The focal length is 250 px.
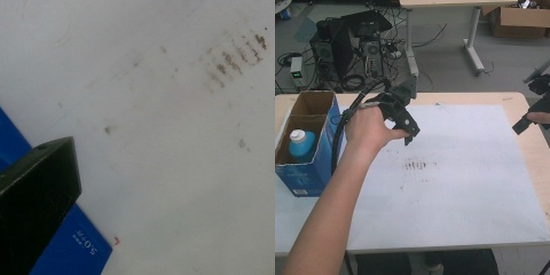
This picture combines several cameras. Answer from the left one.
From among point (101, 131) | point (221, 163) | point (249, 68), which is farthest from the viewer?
point (101, 131)

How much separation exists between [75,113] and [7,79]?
0.08 m

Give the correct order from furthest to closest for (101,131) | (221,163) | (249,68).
(101,131) → (221,163) → (249,68)

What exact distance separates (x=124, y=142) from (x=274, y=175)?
0.17 meters

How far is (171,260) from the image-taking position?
297 mm

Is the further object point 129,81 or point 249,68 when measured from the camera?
point 129,81

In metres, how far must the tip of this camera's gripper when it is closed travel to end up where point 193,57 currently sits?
0.16

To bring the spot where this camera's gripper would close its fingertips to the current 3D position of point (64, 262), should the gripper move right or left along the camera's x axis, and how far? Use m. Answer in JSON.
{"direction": "left", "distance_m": 0.093}

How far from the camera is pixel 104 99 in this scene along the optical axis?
0.27 meters

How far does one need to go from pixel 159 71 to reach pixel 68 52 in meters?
0.10

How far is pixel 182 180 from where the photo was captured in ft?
0.89

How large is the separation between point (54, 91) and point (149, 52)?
0.11 metres

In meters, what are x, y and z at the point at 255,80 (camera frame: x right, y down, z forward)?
(0.118, -0.057, 0.233)

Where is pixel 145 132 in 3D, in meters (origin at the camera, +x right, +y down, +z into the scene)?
(0.010, -0.006, 0.269)

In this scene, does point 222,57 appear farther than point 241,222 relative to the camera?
No

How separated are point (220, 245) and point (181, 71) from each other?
0.669ft

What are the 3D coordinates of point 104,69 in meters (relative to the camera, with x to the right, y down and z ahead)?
(-0.032, -0.070, 0.264)

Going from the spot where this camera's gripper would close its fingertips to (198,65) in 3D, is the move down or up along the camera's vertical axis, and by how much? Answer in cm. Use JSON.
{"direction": "up", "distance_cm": 7.9}

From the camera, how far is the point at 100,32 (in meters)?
0.26

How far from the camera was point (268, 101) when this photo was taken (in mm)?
235

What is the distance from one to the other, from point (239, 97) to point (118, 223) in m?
0.20

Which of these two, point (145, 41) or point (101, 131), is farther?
point (101, 131)

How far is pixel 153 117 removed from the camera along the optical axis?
264mm

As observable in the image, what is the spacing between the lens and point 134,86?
26.1 centimetres

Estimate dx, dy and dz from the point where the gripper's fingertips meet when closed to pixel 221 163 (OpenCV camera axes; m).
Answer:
(0.064, 0.020, 0.148)

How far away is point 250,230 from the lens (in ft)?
0.88

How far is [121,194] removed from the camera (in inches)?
11.46
